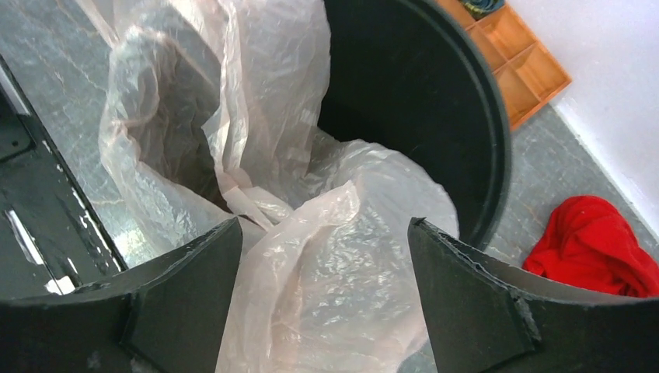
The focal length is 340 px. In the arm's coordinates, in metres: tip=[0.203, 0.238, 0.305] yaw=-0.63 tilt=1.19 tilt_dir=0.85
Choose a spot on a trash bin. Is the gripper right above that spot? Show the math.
Trash bin: at (413, 99)
Going straight down, the gripper lands at: (319, 229)
Error right in the image ≈ 0.096 m
Error up in the image ≈ 0.130 m
Image right, in the arm's axes = (cos(yaw), sin(yaw)) = (cos(-0.63), sin(-0.63)) = (0.808, -0.589)
Image up, in the arm's axes = (-sin(yaw), cos(yaw)) = (0.589, 0.808)
Move = error right × image right + error up × image up = 0.096 × (0.808, -0.589) + 0.130 × (0.589, 0.808) = (0.154, 0.048) m
Target = tip + move = (0.203, 0.238) + (0.154, 0.048) = (0.357, 0.286) m
Distance to move = √(0.154² + 0.048²) = 0.161 m
Lined up (within 0.02 m)? 0.161 ≥ 0.02, so no
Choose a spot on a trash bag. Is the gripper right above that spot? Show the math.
Trash bag: at (218, 151)
Going straight down, the gripper lands at: (319, 229)
Error right in the image ≈ -0.052 m
Error up in the image ≈ 0.045 m
Image right, in the arm's axes = (cos(yaw), sin(yaw)) = (cos(-0.63), sin(-0.63)) = (0.808, -0.589)
Image up, in the arm's axes = (-sin(yaw), cos(yaw)) = (0.589, 0.808)
Move = error right × image right + error up × image up = -0.052 × (0.808, -0.589) + 0.045 × (0.589, 0.808) = (-0.016, 0.067) m
Target = tip + move = (0.203, 0.238) + (-0.016, 0.067) = (0.187, 0.305) m
Distance to move = √((-0.016)² + 0.067²) = 0.069 m
Lined up (within 0.02 m)? 0.069 ≥ 0.02, so no
